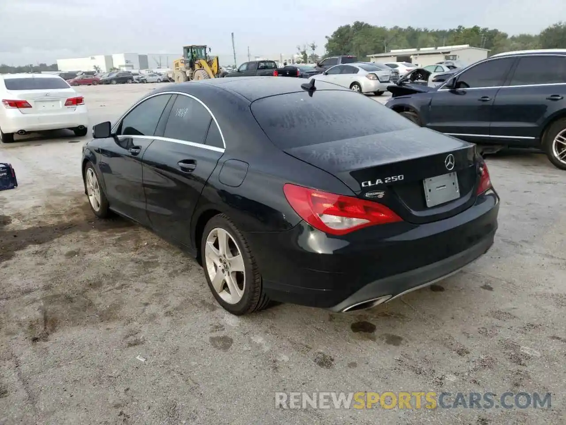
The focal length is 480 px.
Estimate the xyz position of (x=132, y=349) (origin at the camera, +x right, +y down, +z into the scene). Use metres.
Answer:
(-0.93, 0.85, 3.01)

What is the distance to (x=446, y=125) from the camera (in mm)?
8180

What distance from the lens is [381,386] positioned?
260 cm

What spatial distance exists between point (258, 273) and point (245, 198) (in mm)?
479

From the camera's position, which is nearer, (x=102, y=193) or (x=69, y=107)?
(x=102, y=193)

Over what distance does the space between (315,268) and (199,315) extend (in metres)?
1.12

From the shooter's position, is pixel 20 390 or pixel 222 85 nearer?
pixel 20 390

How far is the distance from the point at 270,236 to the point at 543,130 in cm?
584

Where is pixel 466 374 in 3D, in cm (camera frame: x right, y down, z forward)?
(101, 89, 265)

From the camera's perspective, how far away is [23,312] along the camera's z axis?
349cm

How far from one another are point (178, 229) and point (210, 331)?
95 centimetres

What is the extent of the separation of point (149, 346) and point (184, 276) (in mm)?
1041

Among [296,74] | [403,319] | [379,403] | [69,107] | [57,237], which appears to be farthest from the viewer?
[296,74]

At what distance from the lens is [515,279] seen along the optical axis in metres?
3.74

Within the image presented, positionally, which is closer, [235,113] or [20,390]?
[20,390]

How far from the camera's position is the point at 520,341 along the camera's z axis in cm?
293

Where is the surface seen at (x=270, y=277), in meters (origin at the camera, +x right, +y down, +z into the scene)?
(-0.08, 0.39, 2.93)

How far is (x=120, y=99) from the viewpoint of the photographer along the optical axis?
2417 cm

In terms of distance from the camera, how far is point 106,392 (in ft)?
8.59

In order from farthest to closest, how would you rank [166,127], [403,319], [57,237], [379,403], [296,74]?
1. [296,74]
2. [57,237]
3. [166,127]
4. [403,319]
5. [379,403]

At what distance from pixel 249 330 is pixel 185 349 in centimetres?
43

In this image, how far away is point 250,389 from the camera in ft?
8.57

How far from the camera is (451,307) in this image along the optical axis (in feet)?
11.0
